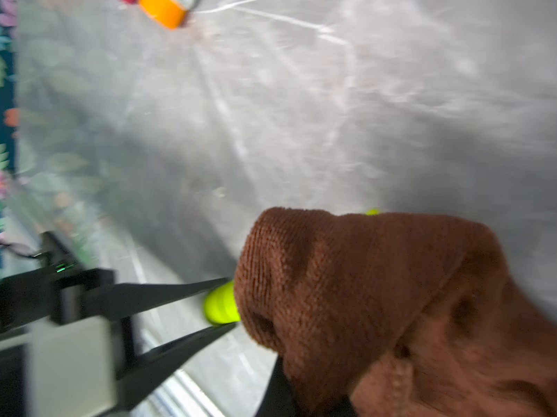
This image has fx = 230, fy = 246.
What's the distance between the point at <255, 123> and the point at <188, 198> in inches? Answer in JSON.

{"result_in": 3.9}

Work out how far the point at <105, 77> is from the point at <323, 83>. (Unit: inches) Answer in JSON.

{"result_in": 10.9}

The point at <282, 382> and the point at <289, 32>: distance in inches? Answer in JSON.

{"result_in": 7.2}

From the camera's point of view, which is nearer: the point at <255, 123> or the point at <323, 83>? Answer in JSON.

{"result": "point at <323, 83>"}

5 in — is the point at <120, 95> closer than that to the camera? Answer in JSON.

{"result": false}

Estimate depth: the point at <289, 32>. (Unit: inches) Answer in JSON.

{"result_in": 6.2}

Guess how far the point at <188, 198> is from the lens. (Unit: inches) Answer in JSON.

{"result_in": 9.2}

